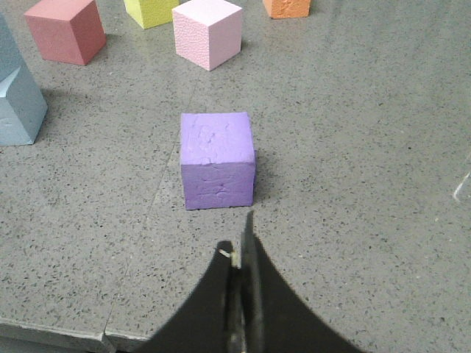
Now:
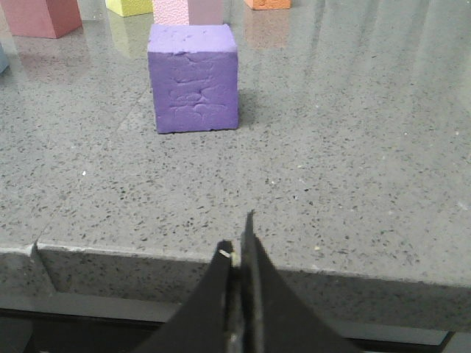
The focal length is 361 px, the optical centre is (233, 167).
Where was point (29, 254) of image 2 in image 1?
[100, 340]
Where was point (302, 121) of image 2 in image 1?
[306, 197]
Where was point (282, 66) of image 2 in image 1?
[294, 116]
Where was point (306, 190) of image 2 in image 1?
[304, 284]
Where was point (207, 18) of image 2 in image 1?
[226, 47]
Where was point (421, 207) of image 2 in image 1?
[391, 306]
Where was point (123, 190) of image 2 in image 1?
[162, 278]
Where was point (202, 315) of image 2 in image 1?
on the gripper
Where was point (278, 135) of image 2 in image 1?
[286, 215]
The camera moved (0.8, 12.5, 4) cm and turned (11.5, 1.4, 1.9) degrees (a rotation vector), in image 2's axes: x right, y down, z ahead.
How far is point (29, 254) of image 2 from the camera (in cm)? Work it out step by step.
Match in image 1: (100, 340)
Lens distortion: small
With the camera's turn undone = (100, 340) rotated by (-11.5, -1.4, -1.9) degrees = (79, 448)
Disparity in y = 448 - 254 = 194 px
Pixels from centre = 448 - 167 = 281 px
Depth = (focal length * move down - pixels from centre * move ahead) / disparity = (361 * 12.5 - 281 * 4) / 194 = (4512.5 - 1124) / 194 = 3388.5 / 194 = 17.5 cm
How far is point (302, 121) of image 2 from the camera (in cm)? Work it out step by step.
Match in image 1: (306, 197)
Lens distortion: small
With the camera's turn undone = (306, 197) rotated by (-11.5, -1.4, -1.9) degrees = (302, 269)
Disparity in y = 269 - 121 = 148 px
Pixels from centre = 269 - 167 = 102 px
Depth = (focal length * move down - pixels from centre * move ahead) / disparity = (361 * 12.5 - 102 * 4) / 148 = (4512.5 - 408) / 148 = 4104.5 / 148 = 27.7 cm
